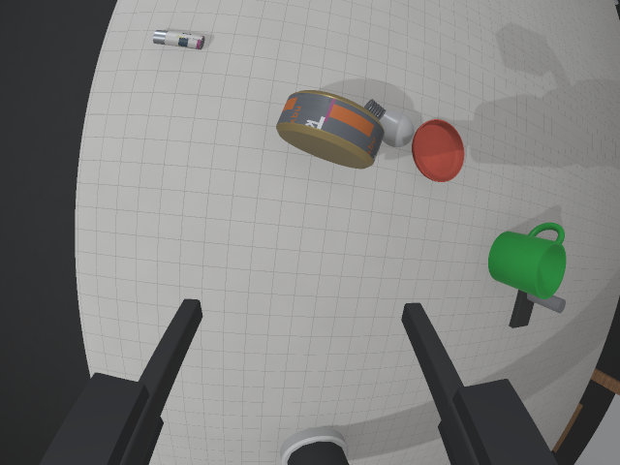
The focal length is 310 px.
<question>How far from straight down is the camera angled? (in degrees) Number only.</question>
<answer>15</answer>
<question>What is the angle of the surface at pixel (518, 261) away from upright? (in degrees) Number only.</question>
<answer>0</answer>
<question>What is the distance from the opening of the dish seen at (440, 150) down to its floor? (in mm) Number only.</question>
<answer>10</answer>
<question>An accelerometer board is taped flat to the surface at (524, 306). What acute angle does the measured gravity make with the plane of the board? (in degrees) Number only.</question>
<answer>89</answer>
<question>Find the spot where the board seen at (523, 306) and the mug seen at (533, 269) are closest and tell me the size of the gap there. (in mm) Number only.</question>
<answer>25</answer>
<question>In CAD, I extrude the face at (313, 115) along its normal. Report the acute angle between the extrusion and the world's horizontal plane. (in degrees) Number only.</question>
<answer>58</answer>
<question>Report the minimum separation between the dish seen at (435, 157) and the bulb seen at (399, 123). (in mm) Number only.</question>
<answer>8</answer>
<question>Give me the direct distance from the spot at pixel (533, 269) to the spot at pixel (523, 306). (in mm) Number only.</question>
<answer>137</answer>
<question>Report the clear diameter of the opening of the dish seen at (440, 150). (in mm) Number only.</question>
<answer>66</answer>
